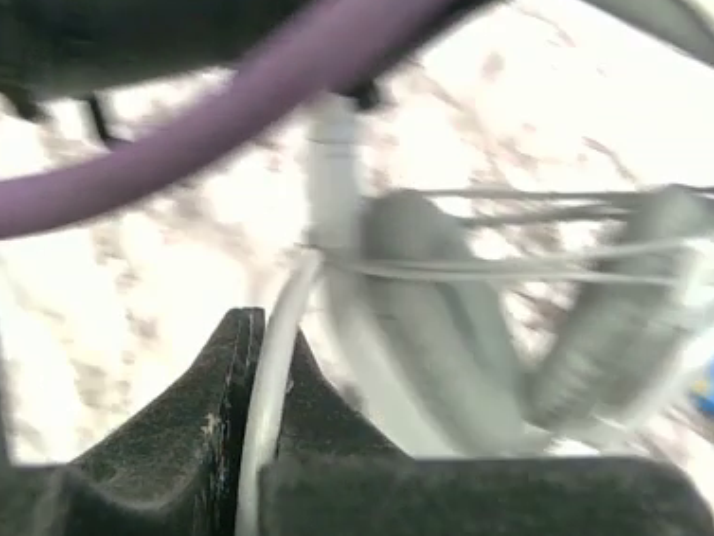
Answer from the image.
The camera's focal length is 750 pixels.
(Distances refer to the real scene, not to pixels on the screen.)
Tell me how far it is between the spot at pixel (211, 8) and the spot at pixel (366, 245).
approximately 14.3 centimetres
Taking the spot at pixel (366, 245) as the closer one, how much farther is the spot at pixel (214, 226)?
approximately 25.2 centimetres
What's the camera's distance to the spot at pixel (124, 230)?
approximately 53.8 centimetres
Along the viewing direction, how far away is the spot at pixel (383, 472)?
approximately 3.4 centimetres
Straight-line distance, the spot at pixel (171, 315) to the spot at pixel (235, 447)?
approximately 44.8 centimetres
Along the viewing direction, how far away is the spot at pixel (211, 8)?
approximately 16.9 centimetres
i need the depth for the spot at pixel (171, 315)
approximately 51.6 centimetres
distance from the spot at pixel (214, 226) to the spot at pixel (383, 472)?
approximately 52.8 centimetres
